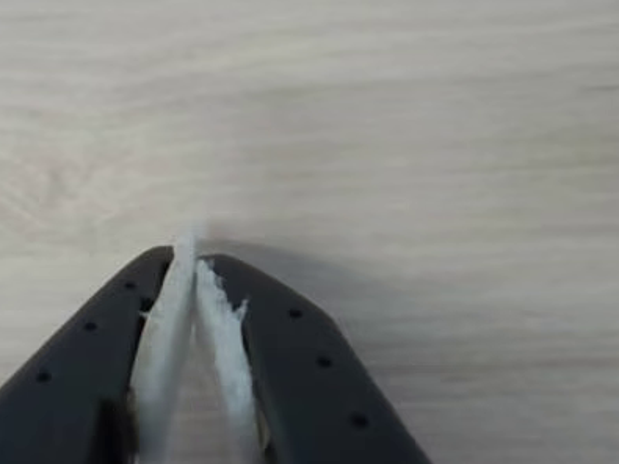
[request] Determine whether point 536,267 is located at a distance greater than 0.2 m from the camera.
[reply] no
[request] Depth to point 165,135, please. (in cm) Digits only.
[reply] 11.9
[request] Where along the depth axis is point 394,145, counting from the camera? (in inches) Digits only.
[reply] 4.8
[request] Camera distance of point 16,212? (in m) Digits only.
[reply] 0.115
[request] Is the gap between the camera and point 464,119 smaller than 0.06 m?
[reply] no
